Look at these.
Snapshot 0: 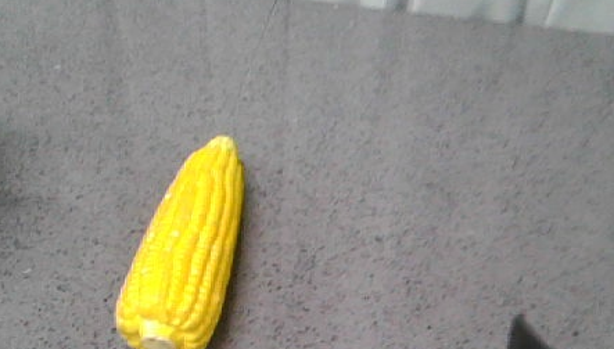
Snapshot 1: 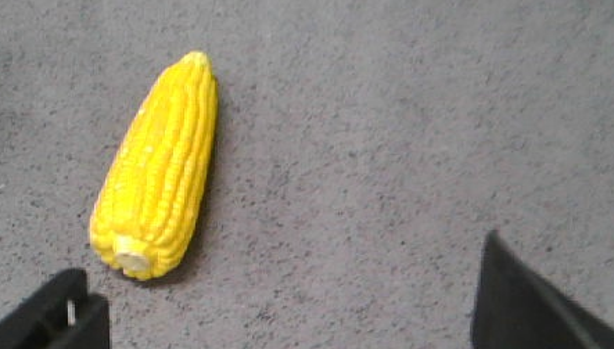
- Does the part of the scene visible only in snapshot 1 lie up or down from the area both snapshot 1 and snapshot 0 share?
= down
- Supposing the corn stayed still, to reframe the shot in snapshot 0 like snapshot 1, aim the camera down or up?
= down
